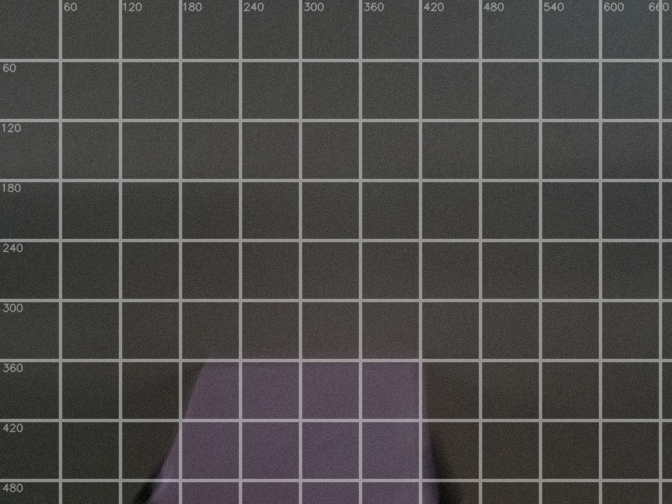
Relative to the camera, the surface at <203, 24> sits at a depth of 6 inches.
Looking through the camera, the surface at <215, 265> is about 7 inches away.
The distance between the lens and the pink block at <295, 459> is 5 inches.
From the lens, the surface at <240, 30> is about 6 inches away.
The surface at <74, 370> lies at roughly 7 inches from the camera.
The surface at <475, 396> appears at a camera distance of 7 inches.
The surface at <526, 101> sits 6 inches from the camera.
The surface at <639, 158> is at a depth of 6 inches.
